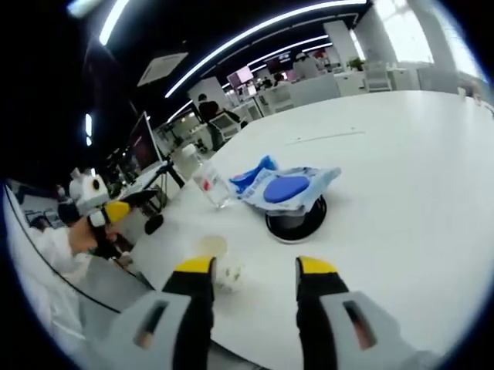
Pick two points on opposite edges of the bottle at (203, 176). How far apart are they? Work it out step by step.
Physical size ≈ 5.6 cm
Edges: (196, 183), (214, 168)
Apparent size = √((214 - 196)² + (183 - 168)²) = 23 px
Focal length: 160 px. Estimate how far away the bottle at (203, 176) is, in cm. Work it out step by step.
Distance from the camera = focal length × physical size / apparent size = 160 × 5.6 / 23 = 39.0 cm
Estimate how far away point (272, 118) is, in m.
1.022
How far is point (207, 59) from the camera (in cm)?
317.4
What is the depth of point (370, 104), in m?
0.544
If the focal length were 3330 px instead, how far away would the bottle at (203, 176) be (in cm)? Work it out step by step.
Distance from the camera = focal length × physical size / apparent size = 3330 × 5.6 / 23 = 810.8 cm
